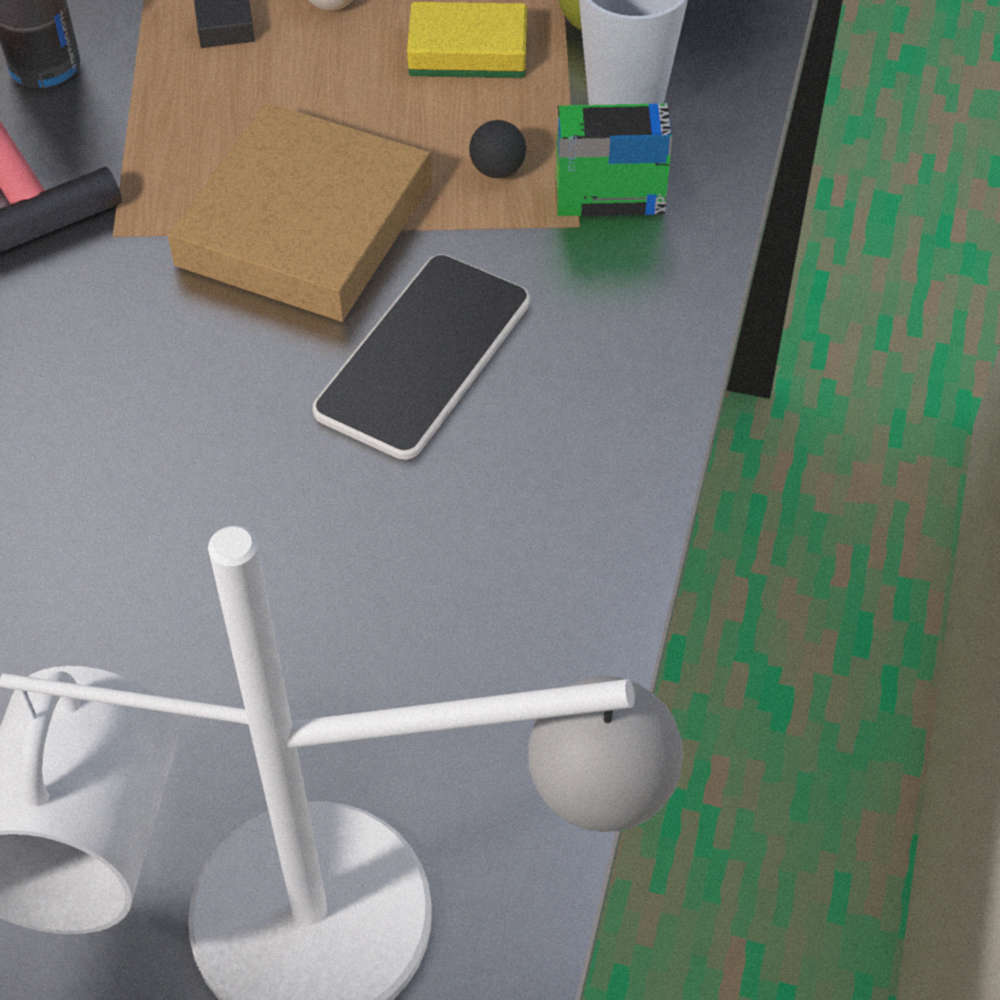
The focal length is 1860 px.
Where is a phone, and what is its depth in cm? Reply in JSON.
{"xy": [421, 356], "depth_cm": 119.6}
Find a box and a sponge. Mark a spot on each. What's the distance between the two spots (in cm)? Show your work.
Box: pixel (612, 159), depth ≈ 123.5 cm
Sponge: pixel (467, 40), depth ≈ 134.7 cm
Difference across the image ≈ 14.5 cm
Depth difference = 134.7 - 123.5 = 11.2 cm
Straight-line distance = √(difference across the image² + depth difference²) = √(14.5² + 11.2²) = 18.3 cm
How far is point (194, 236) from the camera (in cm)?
122.6
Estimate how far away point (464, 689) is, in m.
1.061
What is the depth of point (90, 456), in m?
1.160
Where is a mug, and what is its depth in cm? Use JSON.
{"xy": [79, 802], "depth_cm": 84.2}
